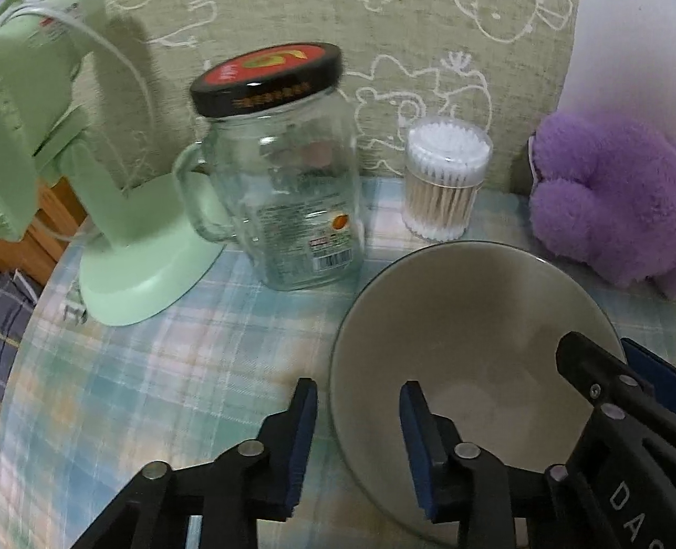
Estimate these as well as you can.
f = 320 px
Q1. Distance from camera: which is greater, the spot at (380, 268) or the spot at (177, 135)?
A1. Farther: the spot at (177, 135)

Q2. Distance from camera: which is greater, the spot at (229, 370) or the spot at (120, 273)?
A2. Farther: the spot at (120, 273)

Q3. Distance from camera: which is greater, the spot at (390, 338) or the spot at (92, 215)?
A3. Farther: the spot at (92, 215)

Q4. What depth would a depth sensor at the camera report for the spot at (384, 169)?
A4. It's roughly 276 mm from the lens.

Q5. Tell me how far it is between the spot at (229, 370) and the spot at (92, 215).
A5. They're about 180 mm apart.

